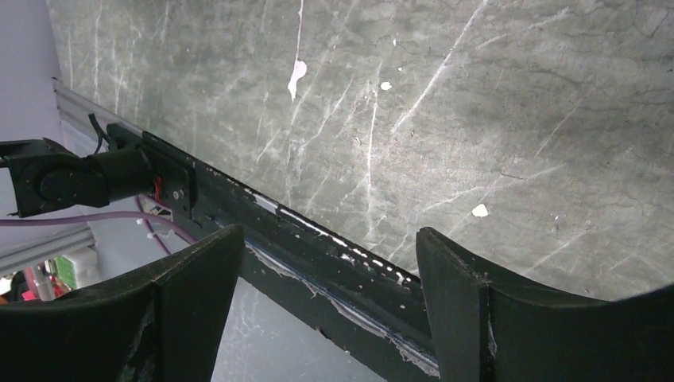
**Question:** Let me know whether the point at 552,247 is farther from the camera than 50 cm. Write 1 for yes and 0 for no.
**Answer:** 0

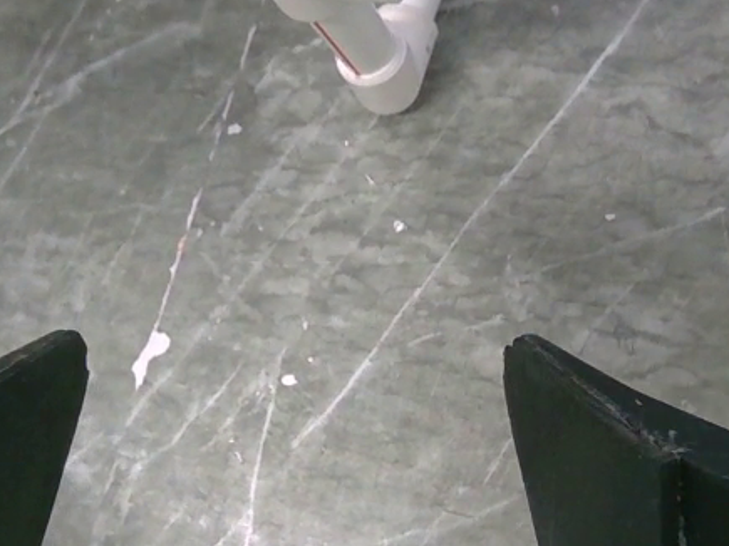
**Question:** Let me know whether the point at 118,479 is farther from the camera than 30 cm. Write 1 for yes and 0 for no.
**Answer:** 1

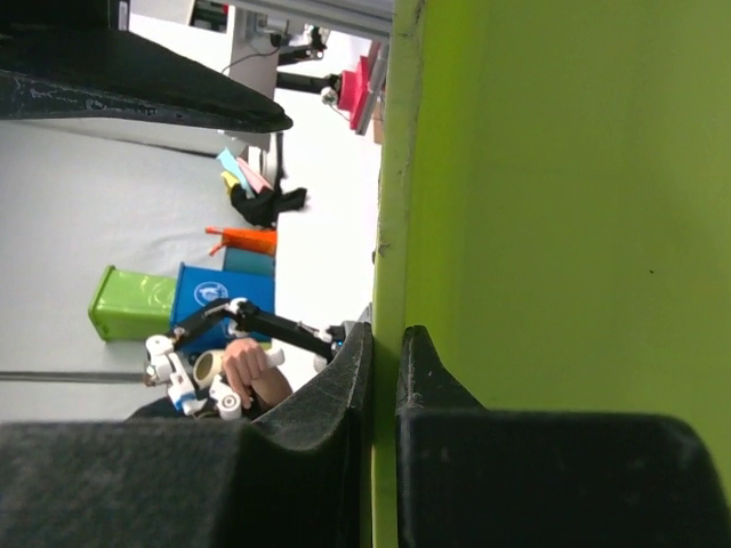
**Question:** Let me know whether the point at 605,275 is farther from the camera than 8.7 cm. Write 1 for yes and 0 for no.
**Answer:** 1

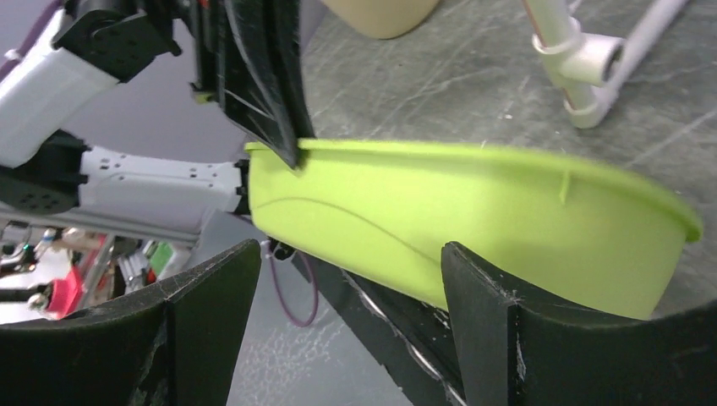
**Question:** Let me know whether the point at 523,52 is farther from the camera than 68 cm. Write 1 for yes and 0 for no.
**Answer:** 0

